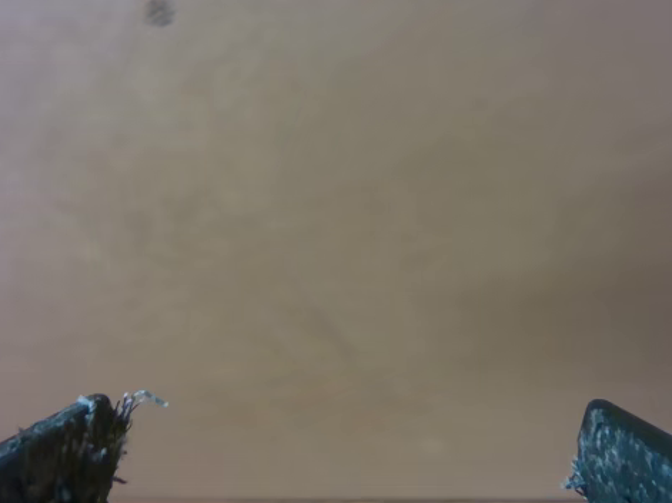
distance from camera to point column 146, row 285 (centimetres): 37.6
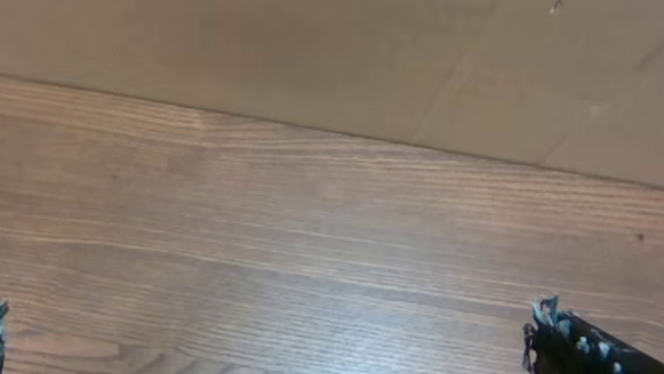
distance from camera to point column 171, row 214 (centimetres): 54.5
